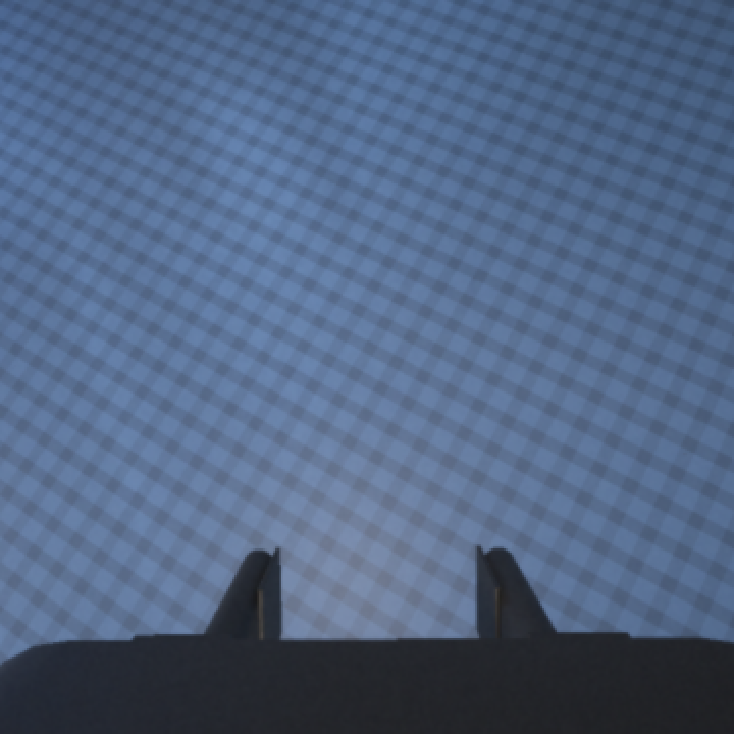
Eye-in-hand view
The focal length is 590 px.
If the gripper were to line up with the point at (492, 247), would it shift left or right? Right
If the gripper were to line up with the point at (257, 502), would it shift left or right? Left
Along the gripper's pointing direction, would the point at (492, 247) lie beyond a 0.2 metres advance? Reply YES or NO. NO
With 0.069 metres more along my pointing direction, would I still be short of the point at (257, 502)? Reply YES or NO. YES
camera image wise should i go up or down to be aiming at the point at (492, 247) Up
